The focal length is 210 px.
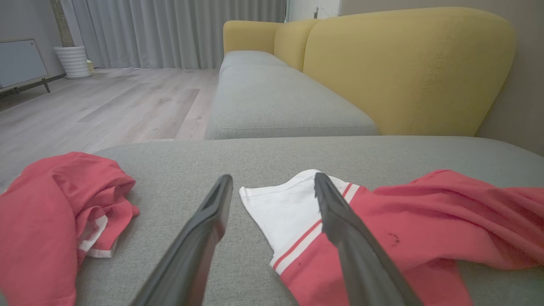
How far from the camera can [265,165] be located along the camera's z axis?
34.4 cm

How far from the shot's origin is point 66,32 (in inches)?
91.65

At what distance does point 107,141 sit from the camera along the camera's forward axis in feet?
3.811

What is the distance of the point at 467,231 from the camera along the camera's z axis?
0.602ft

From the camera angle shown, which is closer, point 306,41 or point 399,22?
point 399,22

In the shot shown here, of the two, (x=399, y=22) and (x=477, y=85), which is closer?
(x=477, y=85)

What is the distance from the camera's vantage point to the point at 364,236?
6.7 cm

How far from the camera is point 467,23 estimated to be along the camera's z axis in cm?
50.1

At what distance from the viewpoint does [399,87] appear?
2.109 ft

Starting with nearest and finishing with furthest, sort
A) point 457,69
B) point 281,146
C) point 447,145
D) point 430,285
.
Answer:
point 430,285 → point 281,146 → point 447,145 → point 457,69

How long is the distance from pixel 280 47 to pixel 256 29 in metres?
0.555

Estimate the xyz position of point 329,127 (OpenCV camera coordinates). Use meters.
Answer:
(0.175, -0.106, 0.633)

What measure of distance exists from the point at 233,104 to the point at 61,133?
129.7 centimetres

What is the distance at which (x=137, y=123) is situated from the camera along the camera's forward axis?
141.6cm

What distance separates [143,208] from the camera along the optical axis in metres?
0.255

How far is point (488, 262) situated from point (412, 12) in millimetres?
777

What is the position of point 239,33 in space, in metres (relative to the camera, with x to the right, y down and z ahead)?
(-0.404, -1.594, 2.530)

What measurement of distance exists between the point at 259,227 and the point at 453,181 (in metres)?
0.225

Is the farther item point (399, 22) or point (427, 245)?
point (399, 22)

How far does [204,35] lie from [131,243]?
376.7 cm

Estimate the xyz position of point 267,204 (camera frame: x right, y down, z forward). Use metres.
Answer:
(-0.006, 0.053, 0.261)

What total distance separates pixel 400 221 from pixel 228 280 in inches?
6.79

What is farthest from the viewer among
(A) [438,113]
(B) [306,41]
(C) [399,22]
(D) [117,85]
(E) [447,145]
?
(D) [117,85]
